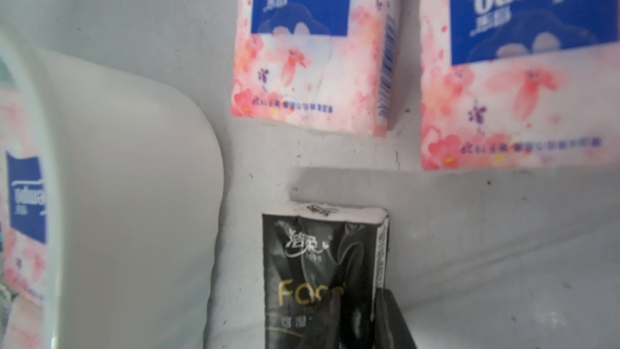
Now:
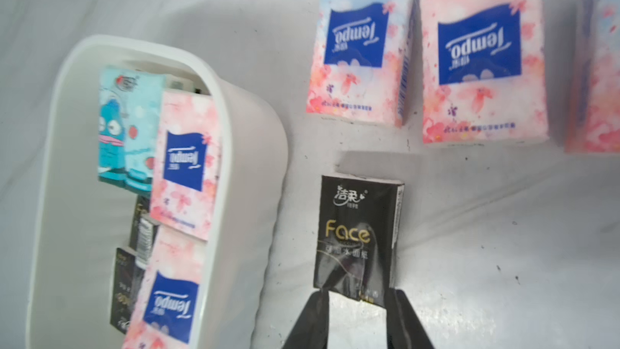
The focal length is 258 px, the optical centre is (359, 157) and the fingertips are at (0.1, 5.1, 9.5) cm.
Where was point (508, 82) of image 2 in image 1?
[590, 56]
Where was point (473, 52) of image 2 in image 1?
[519, 0]
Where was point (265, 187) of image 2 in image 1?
[188, 224]
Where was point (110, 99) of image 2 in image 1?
out of view
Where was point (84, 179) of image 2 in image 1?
out of view
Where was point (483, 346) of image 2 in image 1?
out of view
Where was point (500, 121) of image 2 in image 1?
[572, 135]
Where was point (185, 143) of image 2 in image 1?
[31, 174]
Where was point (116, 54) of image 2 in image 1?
out of view
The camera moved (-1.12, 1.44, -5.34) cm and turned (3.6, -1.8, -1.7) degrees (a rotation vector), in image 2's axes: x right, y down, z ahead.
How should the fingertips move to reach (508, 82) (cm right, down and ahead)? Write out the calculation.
In image 1: (590, 56)
Lens distortion: small
With the camera's turn undone = (590, 56) rotated by (-3.6, 1.8, 1.7) degrees = (602, 79)
Shift in x = 602 - 508 = 94 px
Pixels from centre = 602 - 359 = 243 px
Depth = (focal length * move right - pixels from centre * move ahead) / shift = (258 * (-1.12) - 243 * (-5.34)) / 94 = (-288.96 - (-1297.62)) / 94 = 1008.66 / 94 = 10.7 cm
Right of the camera ≈ 6.2 cm
Down from the camera ≈ -2.9 cm
Offset = (right, down, depth) - fingertips = (6.2, -2.9, 10.7) - (0.1, 5.1, 9.5) = (6.1, -8.0, 1.2) cm
Between the fingers? no
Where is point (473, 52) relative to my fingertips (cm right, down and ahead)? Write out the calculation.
In image 1: (519, 0)
Lens distortion: small
With the camera's turn undone = (519, 0) rotated by (-3.6, 1.8, 1.7) degrees = (529, 23)
Shift in x = 529 - 473 = 56 px
Pixels from centre = 529 - 359 = 170 px
Depth = (focal length * move right - pixels from centre * move ahead) / shift = (258 * (-1.12) - 170 * (-5.34)) / 56 = (-288.96 - (-907.8)) / 56 = 618.84 / 56 = 11.1 cm
Right of the camera ≈ 4.9 cm
Down from the camera ≈ -4.2 cm
Offset = (right, down, depth) - fingertips = (4.9, -4.2, 11.1) - (0.1, 5.1, 9.5) = (4.8, -9.3, 1.6) cm
Between the fingers? no
